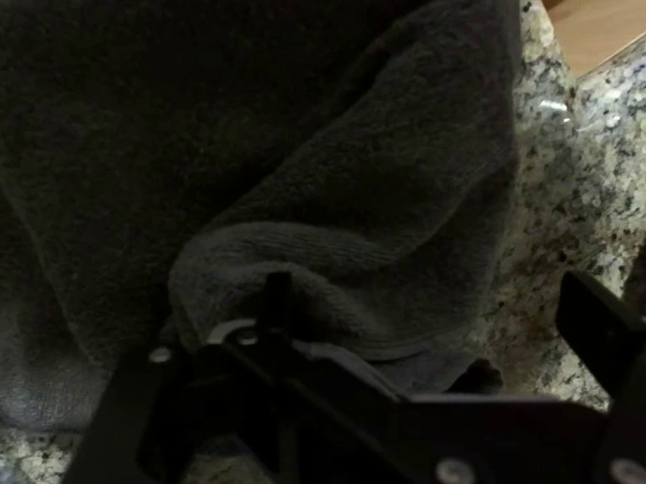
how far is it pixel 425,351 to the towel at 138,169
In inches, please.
Somewhere around 5.7 in.

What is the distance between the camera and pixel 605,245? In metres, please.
Maybe 0.280 m.

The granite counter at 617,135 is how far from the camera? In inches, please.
Maybe 10.3 in.

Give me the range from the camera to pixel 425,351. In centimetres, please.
It's 22.0 cm away.

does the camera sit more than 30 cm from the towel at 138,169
no

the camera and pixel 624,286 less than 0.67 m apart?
yes

